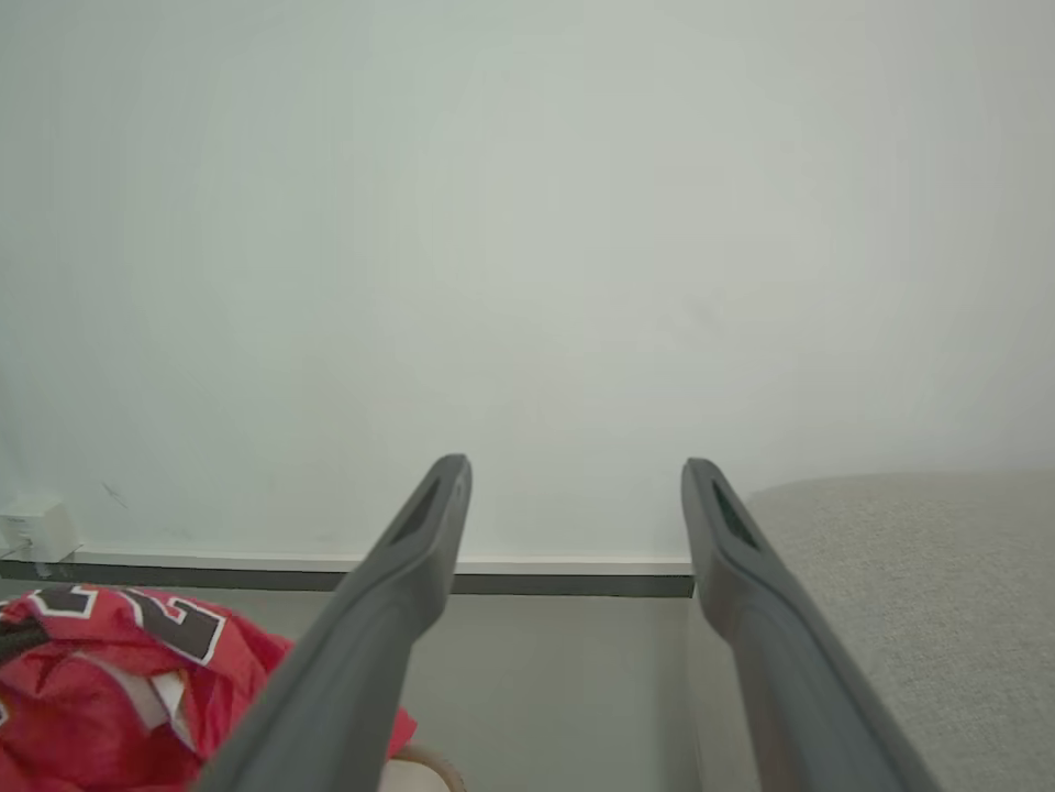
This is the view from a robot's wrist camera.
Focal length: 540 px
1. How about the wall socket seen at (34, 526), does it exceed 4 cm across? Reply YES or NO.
YES
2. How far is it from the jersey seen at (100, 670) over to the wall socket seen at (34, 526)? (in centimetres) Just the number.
86.6
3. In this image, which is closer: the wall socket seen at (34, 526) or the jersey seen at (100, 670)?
jersey
